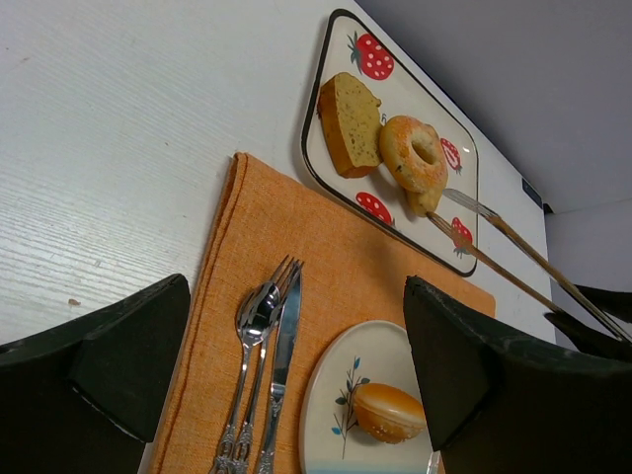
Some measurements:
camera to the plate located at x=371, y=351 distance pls I'd say 404 millimetres.
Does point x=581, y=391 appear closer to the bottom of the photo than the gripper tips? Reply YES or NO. YES.
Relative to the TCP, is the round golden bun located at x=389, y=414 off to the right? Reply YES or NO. YES.
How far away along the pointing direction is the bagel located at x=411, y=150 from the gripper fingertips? 281 millimetres or so.
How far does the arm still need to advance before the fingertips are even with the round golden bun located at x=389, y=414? Roughly 15 millimetres.
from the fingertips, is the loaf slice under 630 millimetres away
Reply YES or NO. YES.
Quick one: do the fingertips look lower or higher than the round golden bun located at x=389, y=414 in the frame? The fingertips are higher in the frame.
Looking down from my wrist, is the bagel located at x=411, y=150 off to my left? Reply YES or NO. NO.
